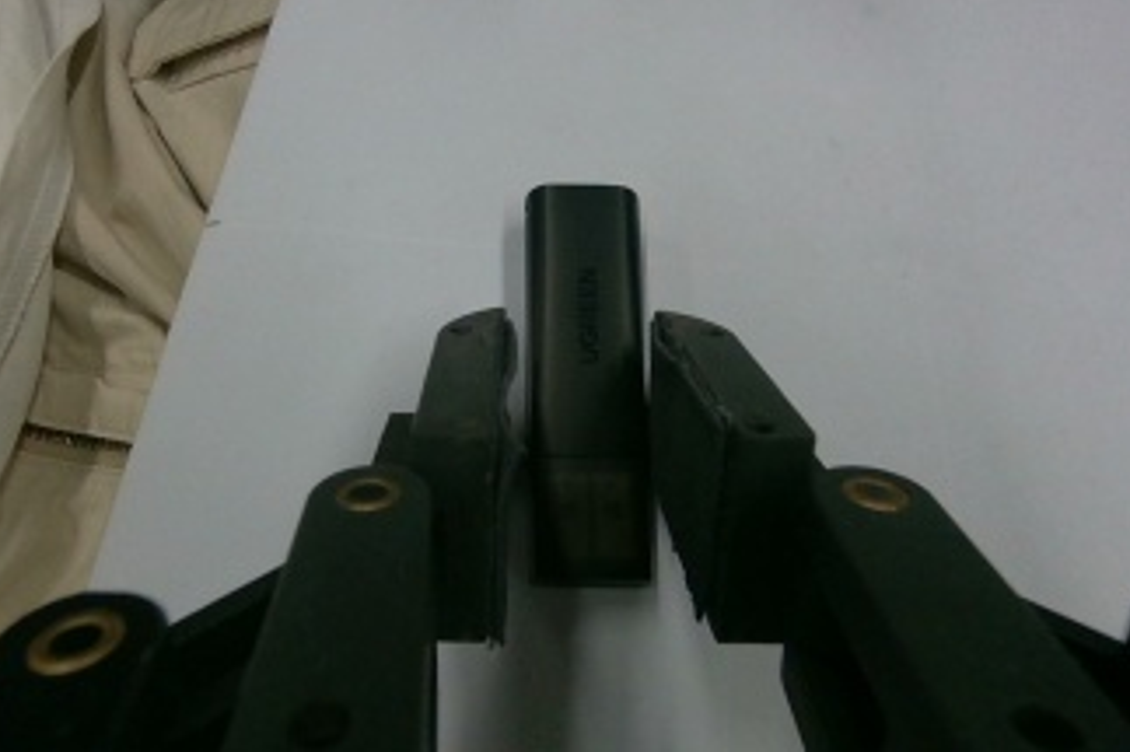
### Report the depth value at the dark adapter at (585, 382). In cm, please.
9.4

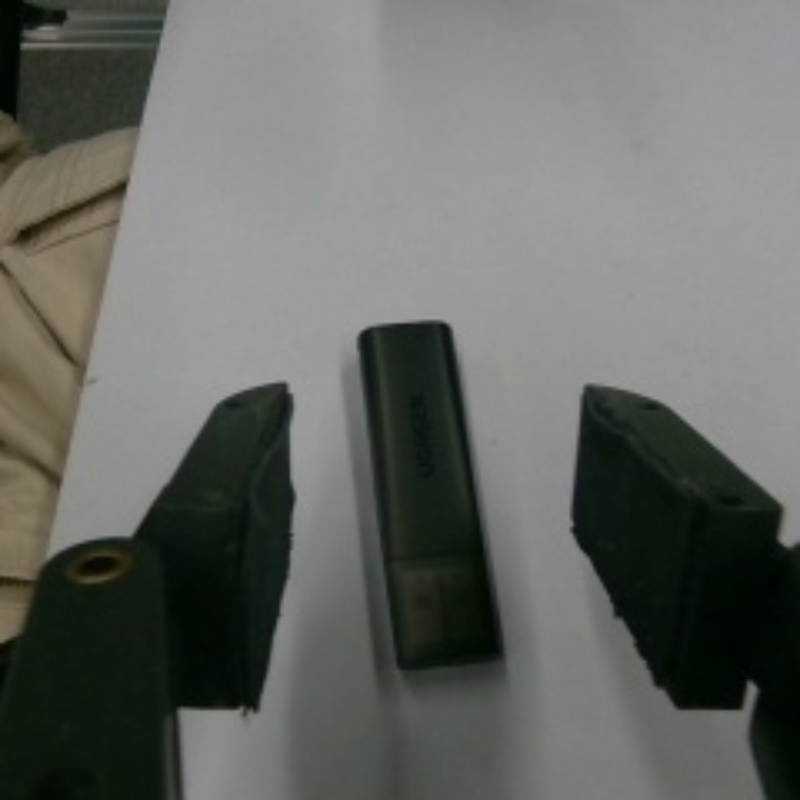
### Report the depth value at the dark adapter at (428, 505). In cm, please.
12.3

